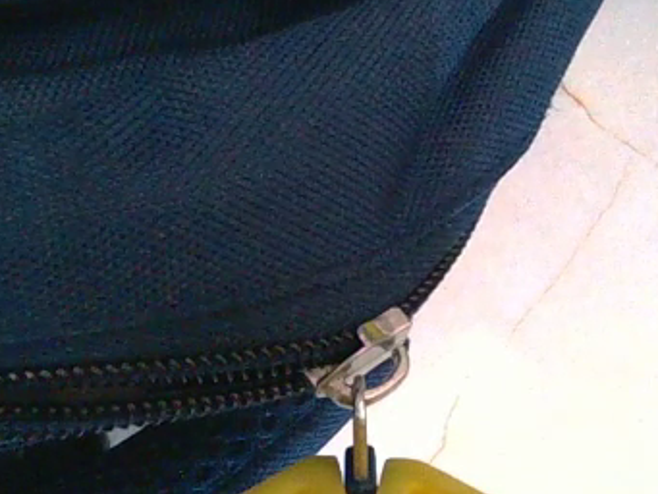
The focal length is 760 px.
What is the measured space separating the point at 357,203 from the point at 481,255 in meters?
0.075

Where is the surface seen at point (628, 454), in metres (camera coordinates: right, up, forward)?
(0.075, -0.052, 0.189)

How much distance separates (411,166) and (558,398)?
0.094 metres

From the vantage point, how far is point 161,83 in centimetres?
10.4

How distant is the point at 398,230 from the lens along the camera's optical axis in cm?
11.6

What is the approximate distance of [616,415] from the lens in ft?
0.620

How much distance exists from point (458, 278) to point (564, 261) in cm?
3.1

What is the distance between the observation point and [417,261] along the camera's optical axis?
0.121 metres

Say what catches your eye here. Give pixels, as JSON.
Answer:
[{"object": "metal slider", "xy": [369, 369]}]

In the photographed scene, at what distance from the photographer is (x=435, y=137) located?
4.58 inches

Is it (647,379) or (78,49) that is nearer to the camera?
(78,49)

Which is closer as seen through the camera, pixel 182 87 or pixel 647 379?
pixel 182 87

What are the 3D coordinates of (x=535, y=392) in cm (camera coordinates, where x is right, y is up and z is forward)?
(5.0, -3.5, 18.1)

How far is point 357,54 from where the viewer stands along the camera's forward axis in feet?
0.361

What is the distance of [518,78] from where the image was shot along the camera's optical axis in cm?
11.9

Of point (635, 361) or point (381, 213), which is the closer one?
point (381, 213)

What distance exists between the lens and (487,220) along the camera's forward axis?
0.181 metres
